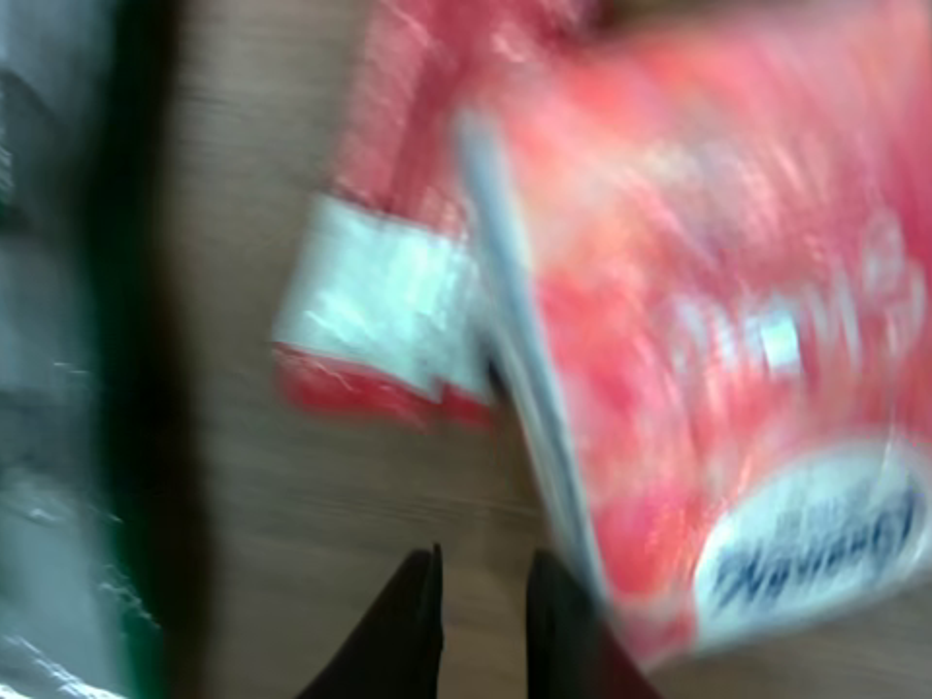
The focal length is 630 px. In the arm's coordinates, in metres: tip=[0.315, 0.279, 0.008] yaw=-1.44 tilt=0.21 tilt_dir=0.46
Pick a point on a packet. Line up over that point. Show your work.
Packet: at (703, 166)
Spot straight below the gripper: (490, 515)
Gap right in the image ~ 0.026 m
Gap up in the image ~ 0.059 m
Image right, in the arm's axes = (cos(yaw), sin(yaw)) = (cos(-1.44), sin(-1.44)) = (0.130, -0.991)
Image up, in the arm's axes = (-sin(yaw), cos(yaw)) = (0.991, 0.130)
Move = gap right * image right + gap up * image up = 0.026 * (0.130, -0.991) + 0.059 * (0.991, 0.130) = (0.062, -0.018) m
Target = tip + move = (0.315, 0.279) + (0.062, -0.018) = (0.377, 0.261) m
Length of the move = sqrt(0.062**2 + (-0.018)**2) = 0.065 m
Lined up before moving (within 0.02 m)? 0.065 >= 0.02, so no
